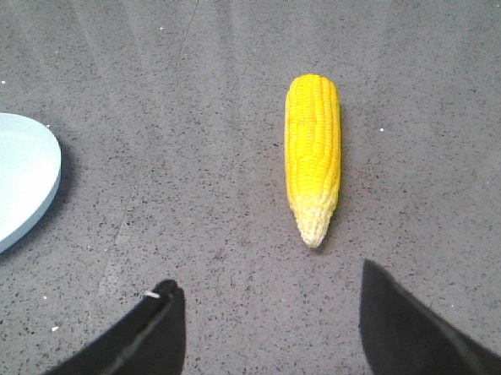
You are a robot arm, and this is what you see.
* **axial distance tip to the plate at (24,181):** 0.252 m
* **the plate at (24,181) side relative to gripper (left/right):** left
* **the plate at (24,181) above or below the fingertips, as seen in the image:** above
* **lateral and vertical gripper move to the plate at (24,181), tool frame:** left 0.220 m, down 0.050 m
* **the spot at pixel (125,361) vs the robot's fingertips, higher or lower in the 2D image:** lower
